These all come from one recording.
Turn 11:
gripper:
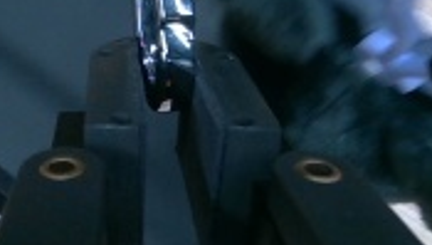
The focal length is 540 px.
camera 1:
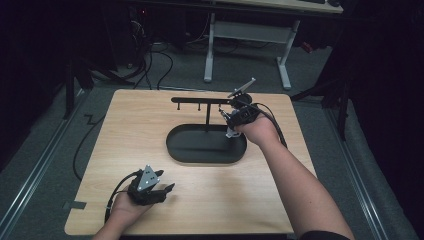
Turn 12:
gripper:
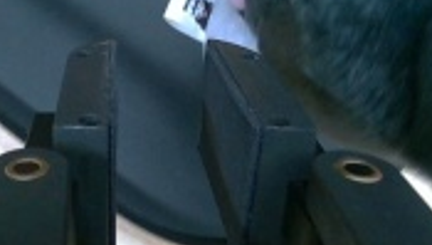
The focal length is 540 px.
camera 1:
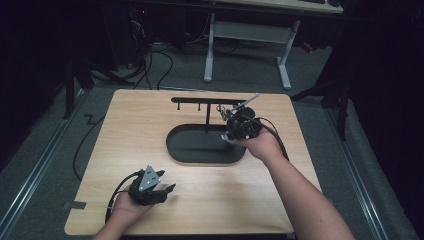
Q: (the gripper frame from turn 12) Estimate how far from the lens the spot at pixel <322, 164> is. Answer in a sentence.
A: I'd say 7.8 centimetres.
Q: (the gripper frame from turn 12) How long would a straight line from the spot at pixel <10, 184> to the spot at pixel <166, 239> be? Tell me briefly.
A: Roughly 15.7 centimetres.
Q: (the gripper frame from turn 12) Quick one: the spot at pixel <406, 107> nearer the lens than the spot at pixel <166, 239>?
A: yes
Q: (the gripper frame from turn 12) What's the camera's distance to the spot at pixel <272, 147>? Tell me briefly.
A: Estimated at 8.0 centimetres.
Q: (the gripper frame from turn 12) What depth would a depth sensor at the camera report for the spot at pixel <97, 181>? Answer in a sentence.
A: Its depth is about 7.9 centimetres.
